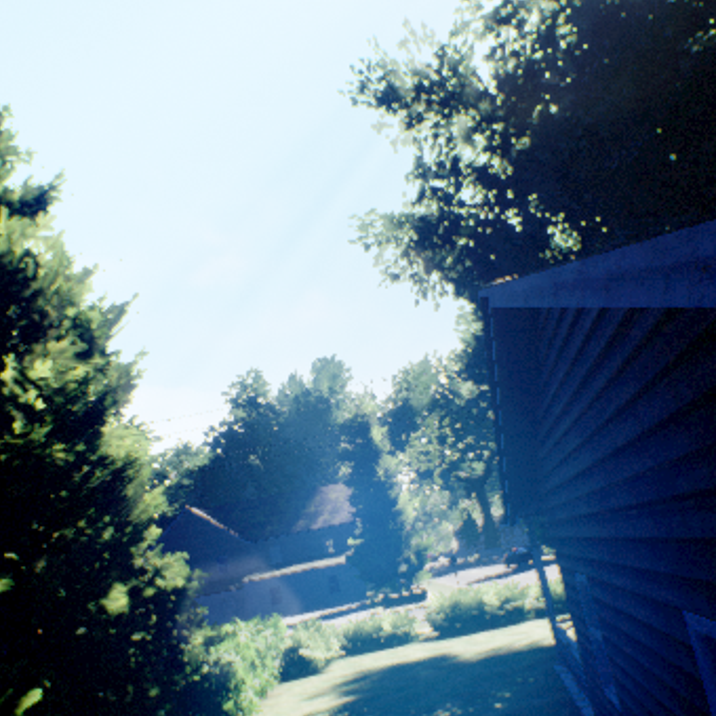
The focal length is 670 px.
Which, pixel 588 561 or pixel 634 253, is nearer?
pixel 634 253

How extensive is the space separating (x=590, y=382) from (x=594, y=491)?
4.56ft

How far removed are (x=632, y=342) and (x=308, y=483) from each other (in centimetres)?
7018

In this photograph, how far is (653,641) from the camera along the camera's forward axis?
5.32 m

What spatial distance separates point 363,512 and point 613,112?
1480 inches

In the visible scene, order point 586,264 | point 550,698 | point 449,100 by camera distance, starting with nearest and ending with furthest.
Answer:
1. point 586,264
2. point 550,698
3. point 449,100

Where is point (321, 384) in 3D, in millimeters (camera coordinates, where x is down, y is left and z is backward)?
(3377, 4303, -76962)

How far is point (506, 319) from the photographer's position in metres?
7.50

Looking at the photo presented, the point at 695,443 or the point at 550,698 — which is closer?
the point at 695,443

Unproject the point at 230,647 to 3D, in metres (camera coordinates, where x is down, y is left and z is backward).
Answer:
(8.25, 3.62, -18.16)

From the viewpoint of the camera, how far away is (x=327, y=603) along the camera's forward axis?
54784mm

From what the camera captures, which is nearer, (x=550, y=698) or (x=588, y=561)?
(x=588, y=561)

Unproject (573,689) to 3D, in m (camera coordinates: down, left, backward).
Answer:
(6.43, -4.16, -12.50)

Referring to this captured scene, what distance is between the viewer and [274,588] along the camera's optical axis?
55.4m

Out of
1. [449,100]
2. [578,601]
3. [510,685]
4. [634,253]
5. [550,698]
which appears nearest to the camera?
[634,253]

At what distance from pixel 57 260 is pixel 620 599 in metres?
10.2

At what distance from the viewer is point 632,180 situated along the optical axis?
76.1 feet

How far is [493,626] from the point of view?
80.5ft

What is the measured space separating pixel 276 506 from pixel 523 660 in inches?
1980

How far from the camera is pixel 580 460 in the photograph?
6877mm

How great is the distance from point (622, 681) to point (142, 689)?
7849 millimetres

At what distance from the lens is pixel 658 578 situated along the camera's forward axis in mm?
4795

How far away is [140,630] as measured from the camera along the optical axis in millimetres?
9968
